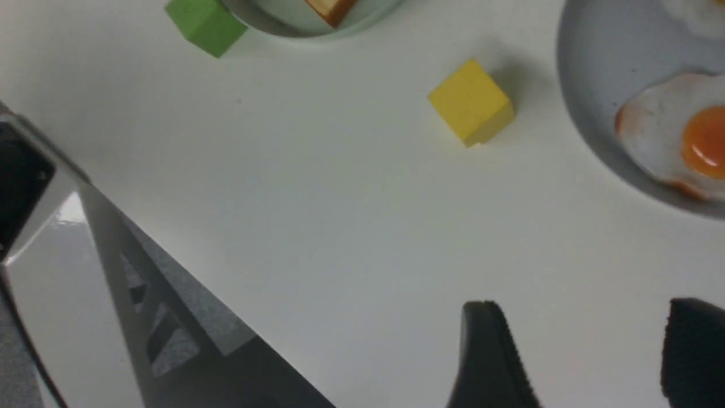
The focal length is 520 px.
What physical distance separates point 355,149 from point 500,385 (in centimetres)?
28.5

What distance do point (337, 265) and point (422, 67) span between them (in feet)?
0.467

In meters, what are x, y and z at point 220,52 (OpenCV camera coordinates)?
(-0.107, -0.114, 0.401)

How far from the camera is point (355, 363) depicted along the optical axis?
1.107ft

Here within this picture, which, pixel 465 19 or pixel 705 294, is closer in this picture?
pixel 705 294

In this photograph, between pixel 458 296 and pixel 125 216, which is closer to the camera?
pixel 458 296

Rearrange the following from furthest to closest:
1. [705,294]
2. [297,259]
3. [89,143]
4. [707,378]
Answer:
1. [89,143]
2. [297,259]
3. [705,294]
4. [707,378]

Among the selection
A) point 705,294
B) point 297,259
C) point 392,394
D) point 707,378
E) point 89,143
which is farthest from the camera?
point 89,143

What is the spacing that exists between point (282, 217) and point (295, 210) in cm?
1.1

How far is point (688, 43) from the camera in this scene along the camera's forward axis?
11.31 inches

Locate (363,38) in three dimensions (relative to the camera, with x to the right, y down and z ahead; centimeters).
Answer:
(0.1, -11.4, 36.4)

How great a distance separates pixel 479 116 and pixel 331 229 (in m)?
0.125

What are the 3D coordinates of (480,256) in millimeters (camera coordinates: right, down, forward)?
(72, 32, 317)

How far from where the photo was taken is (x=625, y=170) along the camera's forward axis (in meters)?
0.285

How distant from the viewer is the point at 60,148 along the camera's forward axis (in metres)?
0.457

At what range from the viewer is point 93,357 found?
1.563ft

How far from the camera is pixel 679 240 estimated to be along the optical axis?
0.918ft

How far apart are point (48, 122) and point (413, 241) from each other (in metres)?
0.347

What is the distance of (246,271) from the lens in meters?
0.375

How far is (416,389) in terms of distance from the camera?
1.052ft

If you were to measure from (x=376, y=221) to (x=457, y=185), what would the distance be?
5.8 cm

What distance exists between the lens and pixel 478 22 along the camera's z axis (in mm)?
336

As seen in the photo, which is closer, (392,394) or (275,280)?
(392,394)
